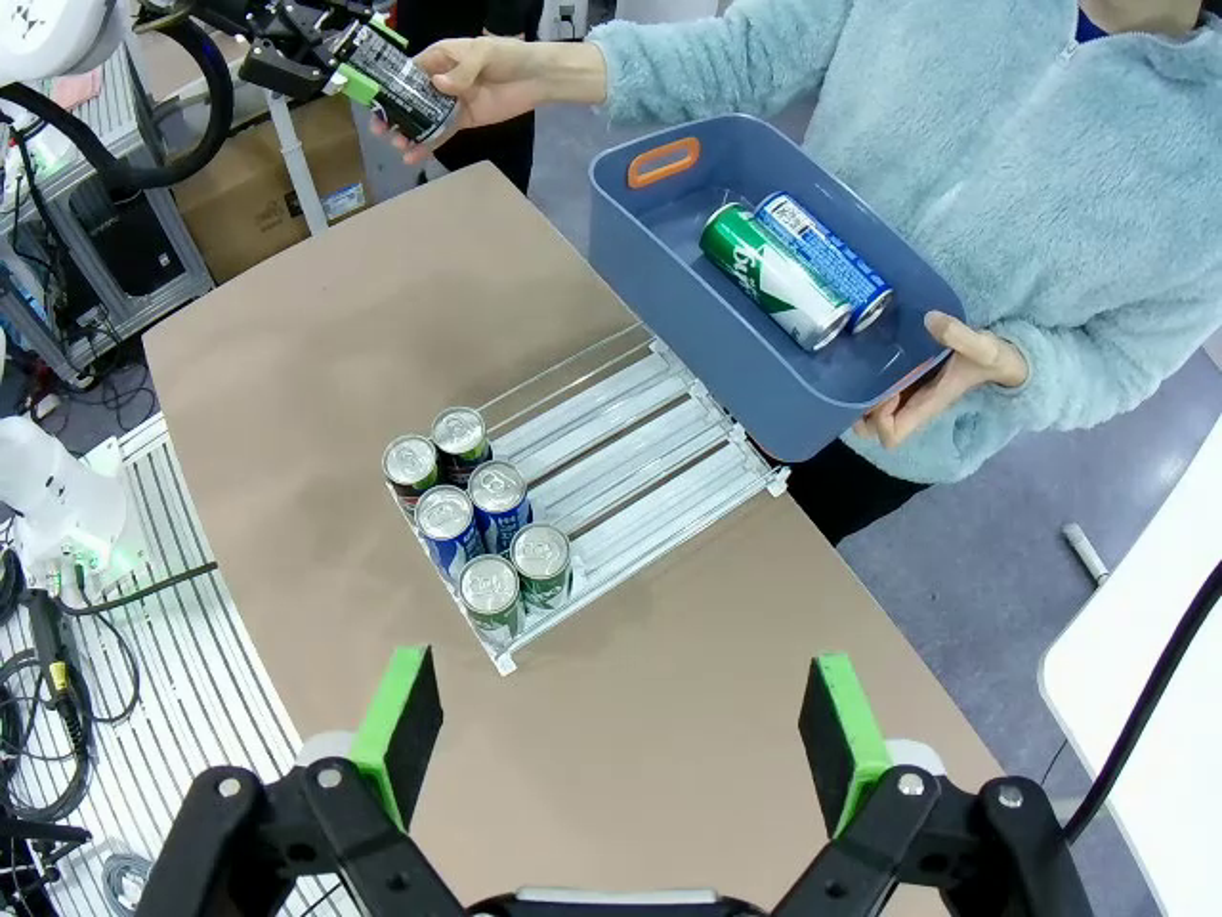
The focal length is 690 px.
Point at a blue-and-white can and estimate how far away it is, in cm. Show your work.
Pixel: (443, 511)
Endpoints: (426, 542), (473, 521)
Apparent span = √((473 − 426)² + (542 − 521)²) = 51 px
Real span ≈ 4.6 cm
Distance from the camera = focal length × real span ÷ apparent span = 690 × 4.6 ÷ 51 = 62.2 cm
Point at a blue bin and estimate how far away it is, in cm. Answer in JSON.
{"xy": [659, 186], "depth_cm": 56.4}
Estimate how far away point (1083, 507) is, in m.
1.832
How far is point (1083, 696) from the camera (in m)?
0.689
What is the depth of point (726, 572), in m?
0.728
